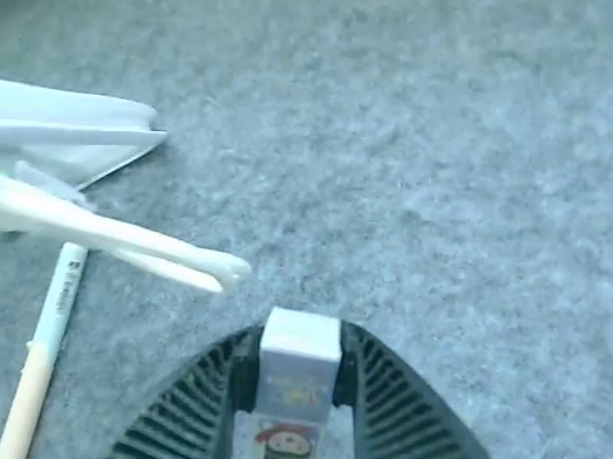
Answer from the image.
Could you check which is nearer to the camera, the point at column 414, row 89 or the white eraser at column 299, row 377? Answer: the white eraser at column 299, row 377
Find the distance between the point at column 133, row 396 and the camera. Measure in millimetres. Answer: 227 millimetres
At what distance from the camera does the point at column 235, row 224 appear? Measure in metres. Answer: 0.239 metres
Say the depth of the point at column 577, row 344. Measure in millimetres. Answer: 159 millimetres
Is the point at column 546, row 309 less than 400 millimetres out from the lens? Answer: yes
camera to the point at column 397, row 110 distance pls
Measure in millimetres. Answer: 224 millimetres
